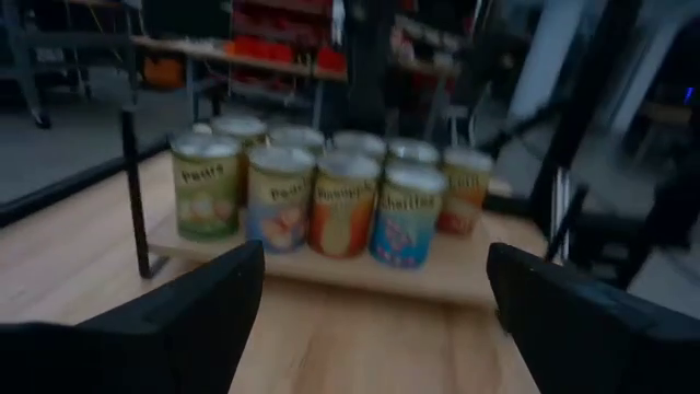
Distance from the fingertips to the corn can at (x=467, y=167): 349 millimeters.
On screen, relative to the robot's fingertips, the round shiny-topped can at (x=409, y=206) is higher.
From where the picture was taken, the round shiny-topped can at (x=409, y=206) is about 357 millimeters away.
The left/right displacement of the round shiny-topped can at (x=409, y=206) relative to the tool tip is 47 millimeters right.
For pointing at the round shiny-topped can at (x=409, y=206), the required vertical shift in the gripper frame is down.
